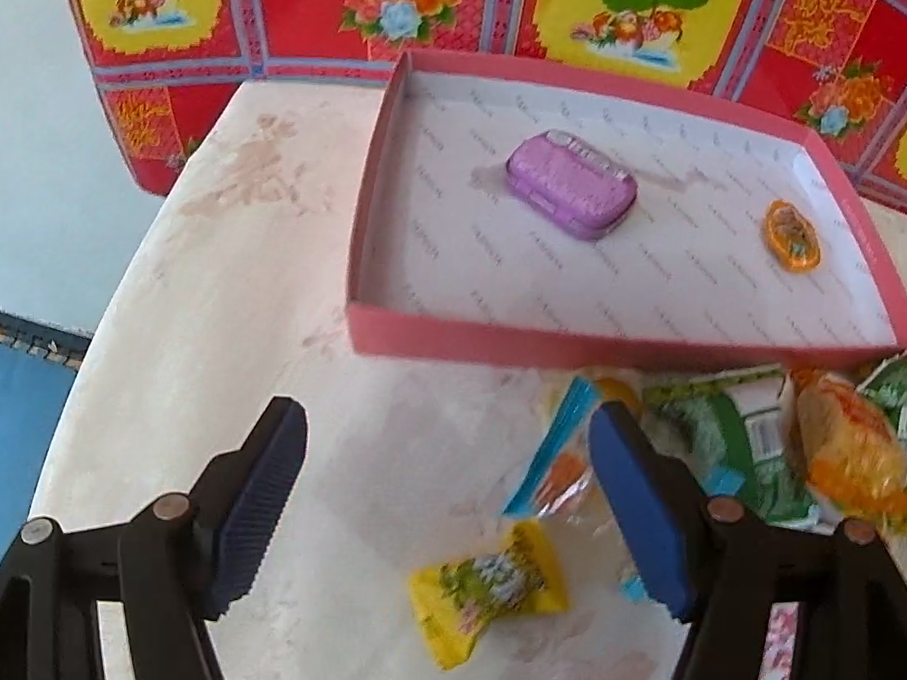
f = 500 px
A point one quarter of the way from the worktop at pixel (205, 307) toward the orange jelly cup at pixel (793, 237) lies on which side of the worktop at pixel (205, 307), left or right?
1) right
2) left
1
Starting at the middle of the photo, does the path to the orange jelly cup at pixel (793, 237) head towards or away from the left border?
1) towards
2) away from
2
